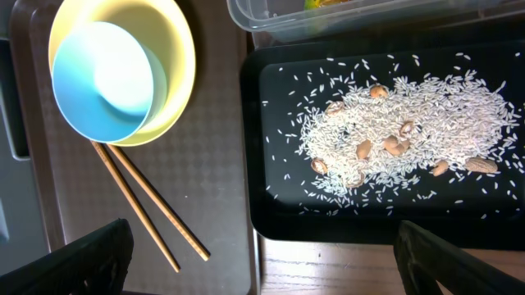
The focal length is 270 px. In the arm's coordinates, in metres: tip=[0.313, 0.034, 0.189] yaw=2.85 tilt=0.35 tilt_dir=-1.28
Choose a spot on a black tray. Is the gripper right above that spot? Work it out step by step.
Black tray: at (490, 233)
Spot straight below the gripper: (297, 153)
Error right in the picture ≈ 0.185 m
Error up in the picture ≈ -0.068 m
Picture right, in the arm's axes = (cos(yaw), sin(yaw)) = (cos(2.85), sin(2.85)) = (-0.958, 0.287)
Picture up, in the arm's axes = (-sin(yaw), cos(yaw)) = (-0.287, -0.958)
Move = error right * picture right + error up * picture up = 0.185 * (-0.958, 0.287) + (-0.068) * (-0.287, -0.958) = (-0.158, 0.118) m
Target = tip + move = (0.313, 0.034) + (-0.158, 0.118) = (0.155, 0.152) m
Length of the move = sqrt((-0.158)^2 + 0.118^2) = 0.197 m
Lined up (within 0.02 m)? 0.197 >= 0.02, so no
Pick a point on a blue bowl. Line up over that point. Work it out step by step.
Blue bowl: at (102, 72)
Spot straight below the gripper: (297, 153)
Error right in the picture ≈ -0.232 m
Error up in the picture ≈ 0.090 m
Picture right, in the arm's axes = (cos(yaw), sin(yaw)) = (cos(2.85), sin(2.85)) = (-0.958, 0.287)
Picture up, in the arm's axes = (-sin(yaw), cos(yaw)) = (-0.287, -0.958)
Move = error right * picture right + error up * picture up = -0.232 * (-0.958, 0.287) + 0.090 * (-0.287, -0.958) = (0.196, -0.153) m
Target = tip + move = (0.313, 0.034) + (0.196, -0.153) = (0.509, -0.119) m
Length of the move = sqrt(0.196^2 + (-0.153)^2) = 0.249 m
Lined up before the move (within 0.02 m)? 0.249 >= 0.02, so no
